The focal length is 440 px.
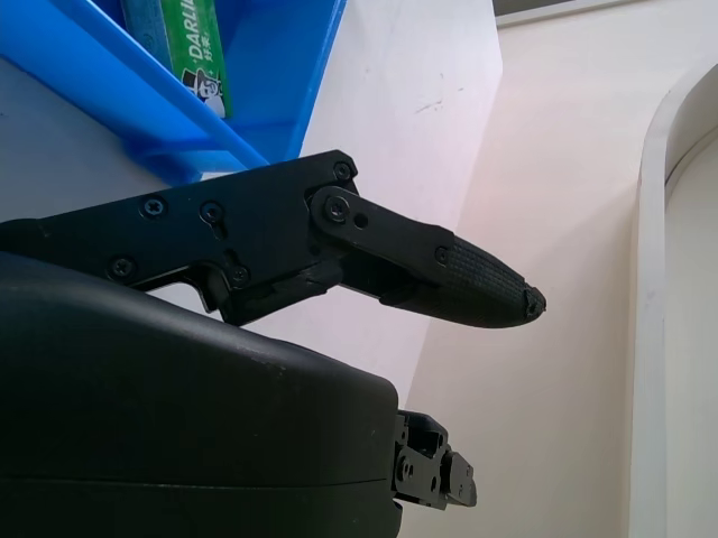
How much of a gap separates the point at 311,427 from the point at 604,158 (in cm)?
83.2

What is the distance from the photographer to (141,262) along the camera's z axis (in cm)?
7.7

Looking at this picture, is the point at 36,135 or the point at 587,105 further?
the point at 587,105

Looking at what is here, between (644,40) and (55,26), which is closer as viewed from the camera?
(55,26)

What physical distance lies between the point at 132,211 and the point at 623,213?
2.528ft

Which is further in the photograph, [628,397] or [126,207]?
[628,397]

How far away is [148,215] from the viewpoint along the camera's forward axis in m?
0.08

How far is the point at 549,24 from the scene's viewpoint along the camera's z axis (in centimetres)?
98.1

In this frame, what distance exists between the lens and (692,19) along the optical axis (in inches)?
33.52

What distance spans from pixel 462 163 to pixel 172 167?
1.529 feet

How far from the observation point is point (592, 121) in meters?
0.80

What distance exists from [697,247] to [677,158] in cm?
17.8

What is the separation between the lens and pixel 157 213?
79 mm

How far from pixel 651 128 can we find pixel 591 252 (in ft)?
0.65

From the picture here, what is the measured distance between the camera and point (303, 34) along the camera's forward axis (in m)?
0.24

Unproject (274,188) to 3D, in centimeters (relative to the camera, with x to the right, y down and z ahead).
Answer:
(-1.9, -1.6, 8.8)

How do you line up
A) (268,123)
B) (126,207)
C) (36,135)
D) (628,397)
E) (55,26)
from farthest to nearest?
1. (628,397)
2. (268,123)
3. (36,135)
4. (55,26)
5. (126,207)

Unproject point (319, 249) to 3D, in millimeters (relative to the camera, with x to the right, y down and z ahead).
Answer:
(-10, -4, 91)

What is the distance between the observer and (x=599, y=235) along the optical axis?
69.2cm

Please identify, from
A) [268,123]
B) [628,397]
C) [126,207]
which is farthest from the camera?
[628,397]

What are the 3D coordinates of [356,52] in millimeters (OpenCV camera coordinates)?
(-10, -188, 378)

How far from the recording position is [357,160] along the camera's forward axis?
391 mm

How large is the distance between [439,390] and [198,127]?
564 millimetres
